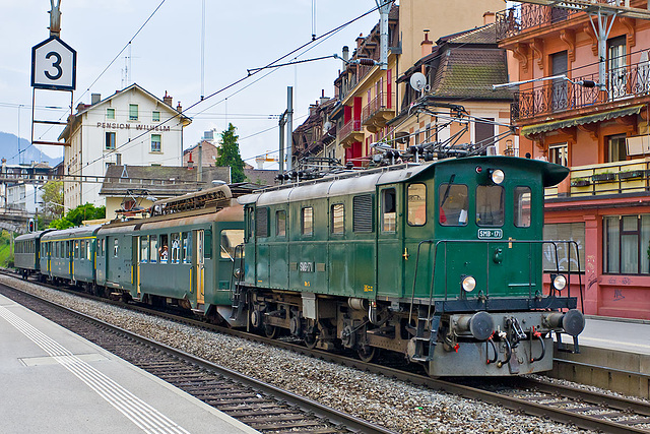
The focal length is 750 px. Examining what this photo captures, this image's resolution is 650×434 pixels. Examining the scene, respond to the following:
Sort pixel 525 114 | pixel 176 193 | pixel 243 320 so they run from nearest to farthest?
pixel 243 320 < pixel 525 114 < pixel 176 193

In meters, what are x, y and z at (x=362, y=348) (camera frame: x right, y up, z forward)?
(0.67, -2.38, 13.69)

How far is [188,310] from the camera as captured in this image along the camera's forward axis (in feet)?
79.0

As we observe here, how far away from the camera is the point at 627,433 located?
842 cm

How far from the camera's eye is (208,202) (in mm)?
20859

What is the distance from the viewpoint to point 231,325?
1848 centimetres

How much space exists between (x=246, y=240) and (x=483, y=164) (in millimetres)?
7308

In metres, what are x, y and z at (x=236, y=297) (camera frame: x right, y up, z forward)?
(-2.14, -1.93, 18.19)

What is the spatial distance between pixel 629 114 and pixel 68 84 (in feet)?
51.7

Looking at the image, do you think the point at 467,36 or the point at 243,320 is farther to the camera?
the point at 467,36

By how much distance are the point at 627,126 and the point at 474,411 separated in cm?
1601

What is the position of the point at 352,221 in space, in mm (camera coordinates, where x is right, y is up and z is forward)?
(487, -71, 13164)

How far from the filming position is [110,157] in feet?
255

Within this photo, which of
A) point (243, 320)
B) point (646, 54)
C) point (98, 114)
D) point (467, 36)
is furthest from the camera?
point (98, 114)

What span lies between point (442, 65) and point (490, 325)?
77.0 feet

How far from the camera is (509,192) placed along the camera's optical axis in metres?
12.1

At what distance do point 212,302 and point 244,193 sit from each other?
10.2 feet

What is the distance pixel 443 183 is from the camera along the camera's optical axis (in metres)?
11.5

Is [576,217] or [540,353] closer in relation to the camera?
[540,353]

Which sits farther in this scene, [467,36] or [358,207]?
[467,36]

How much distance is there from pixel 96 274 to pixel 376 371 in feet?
72.5

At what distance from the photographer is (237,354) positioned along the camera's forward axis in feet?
49.1

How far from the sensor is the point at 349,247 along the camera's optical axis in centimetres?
1323
